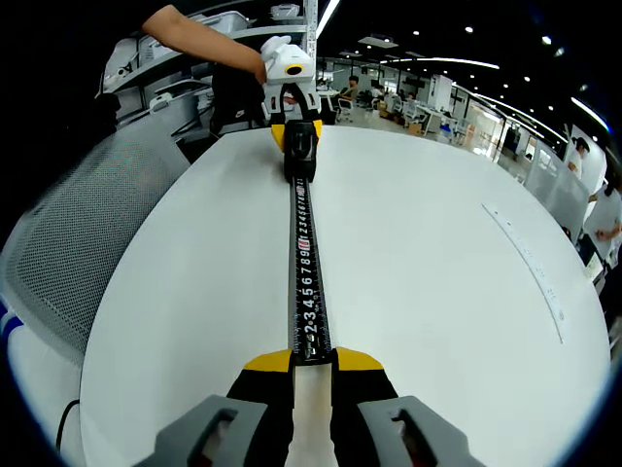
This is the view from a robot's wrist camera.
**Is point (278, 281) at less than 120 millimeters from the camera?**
No.

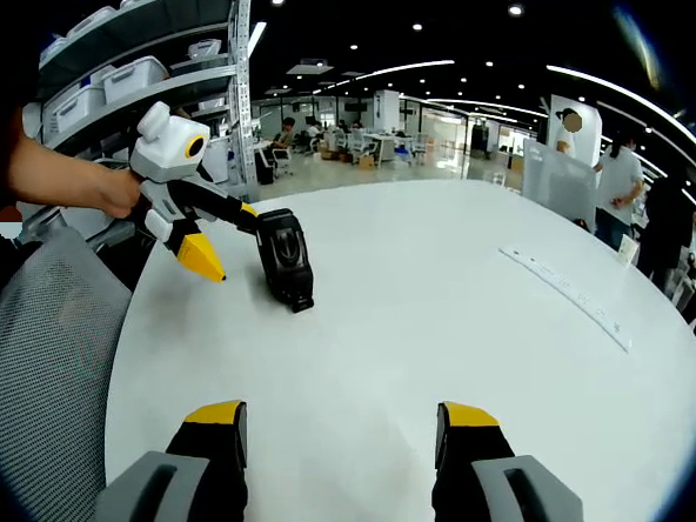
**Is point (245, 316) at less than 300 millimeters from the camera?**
Yes.

